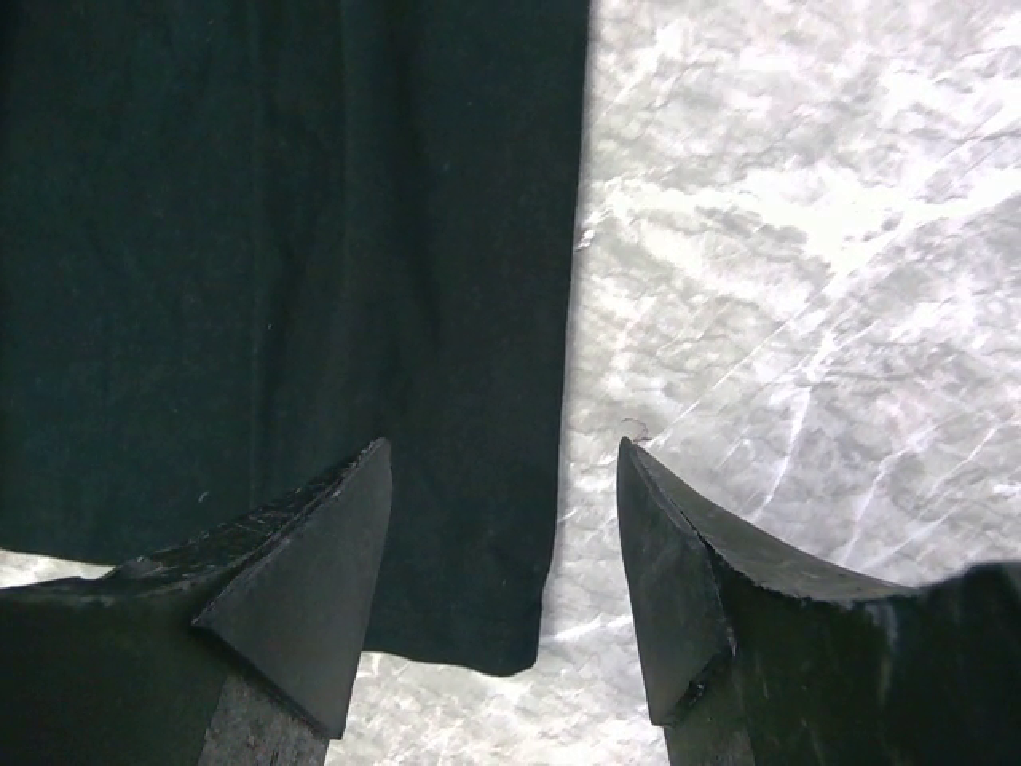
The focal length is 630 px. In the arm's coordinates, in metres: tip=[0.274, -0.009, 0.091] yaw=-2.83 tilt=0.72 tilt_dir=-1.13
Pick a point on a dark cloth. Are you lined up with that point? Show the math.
Dark cloth: at (289, 214)
Spot straight below the gripper: (538, 393)
Offset right in the picture ≈ -0.091 m
Offset up in the picture ≈ 0.065 m
Picture right, in the arm's axes = (cos(yaw), sin(yaw)) = (cos(-2.83), sin(-2.83)) = (-0.952, -0.307)
Picture up, in the arm's axes = (-sin(yaw), cos(yaw)) = (0.307, -0.952)
Move = offset right × picture right + offset up × picture up = -0.091 × (-0.952, -0.307) + 0.065 × (0.307, -0.952) = (0.107, -0.034) m
New position = tip + move = (0.274, -0.009) + (0.107, -0.034) = (0.381, -0.043) m
Length of the move = √(0.107² + (-0.034)²) = 0.112 m
Lined up (within 0.02 m)? 0.112 ≥ 0.02, so no
